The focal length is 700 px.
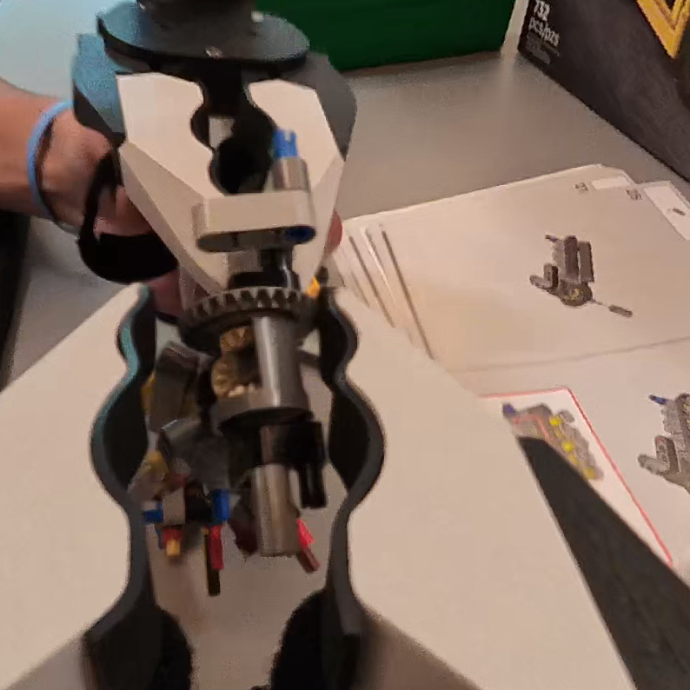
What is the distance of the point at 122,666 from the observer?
0.07 meters

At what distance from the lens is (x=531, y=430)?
1.125ft

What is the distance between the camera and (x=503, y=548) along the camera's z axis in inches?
3.16

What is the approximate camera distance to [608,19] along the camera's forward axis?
0.49m

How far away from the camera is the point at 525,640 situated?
70mm

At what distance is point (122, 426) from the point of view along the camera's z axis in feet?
0.32
